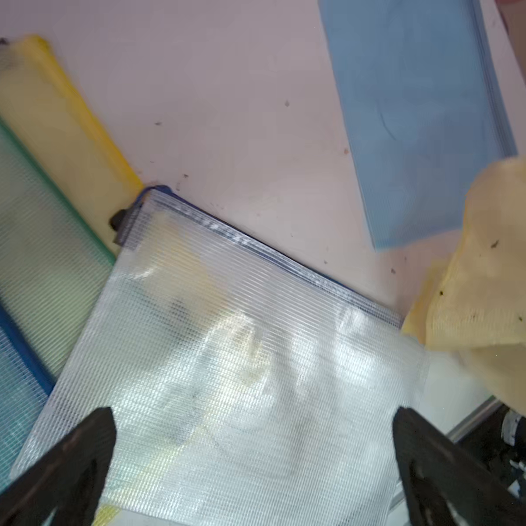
Do I correct left or right to get aligned with the cloth @ (525, 282)? Right
The distance from the gripper fingertips to the bag @ (238, 355) is what? 18.2 centimetres
How far ahead of the fingertips, along the approach axis, is the cloth @ (525, 282)? 12.7 centimetres
